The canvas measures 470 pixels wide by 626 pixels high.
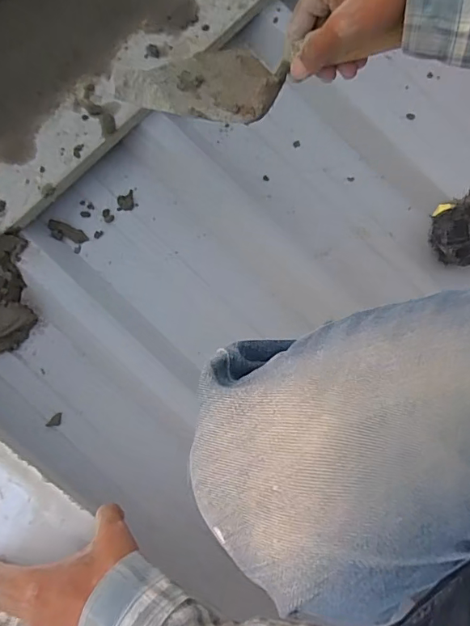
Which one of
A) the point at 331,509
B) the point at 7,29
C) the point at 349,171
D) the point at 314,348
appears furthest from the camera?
the point at 349,171

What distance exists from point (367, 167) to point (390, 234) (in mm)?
99

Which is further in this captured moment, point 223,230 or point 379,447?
point 223,230

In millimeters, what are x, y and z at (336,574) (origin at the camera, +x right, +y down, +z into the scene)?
(38, 97, 173)

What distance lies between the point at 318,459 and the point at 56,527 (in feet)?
1.06

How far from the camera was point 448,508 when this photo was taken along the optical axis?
0.630ft

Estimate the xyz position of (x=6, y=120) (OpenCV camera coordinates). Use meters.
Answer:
(-0.250, -0.211, 0.525)

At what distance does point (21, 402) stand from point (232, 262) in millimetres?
297

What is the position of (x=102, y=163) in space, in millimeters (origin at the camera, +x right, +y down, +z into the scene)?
(-162, -184, 585)

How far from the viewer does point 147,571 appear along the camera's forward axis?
0.35 metres

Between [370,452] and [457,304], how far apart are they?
13.7 centimetres

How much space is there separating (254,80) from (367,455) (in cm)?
36.6

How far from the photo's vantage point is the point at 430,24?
13.23 inches

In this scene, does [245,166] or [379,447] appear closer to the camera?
[379,447]

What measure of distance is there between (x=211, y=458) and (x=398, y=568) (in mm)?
87

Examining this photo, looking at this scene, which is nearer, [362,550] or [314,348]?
[362,550]

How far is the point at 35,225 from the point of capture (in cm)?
55.7

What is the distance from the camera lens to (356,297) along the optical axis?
0.59 metres

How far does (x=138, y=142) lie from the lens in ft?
1.93

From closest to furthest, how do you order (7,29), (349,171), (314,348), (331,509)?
1. (331,509)
2. (314,348)
3. (7,29)
4. (349,171)

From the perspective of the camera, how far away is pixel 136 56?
551 millimetres

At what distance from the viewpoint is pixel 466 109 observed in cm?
63.1

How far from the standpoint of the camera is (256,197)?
1.986 feet
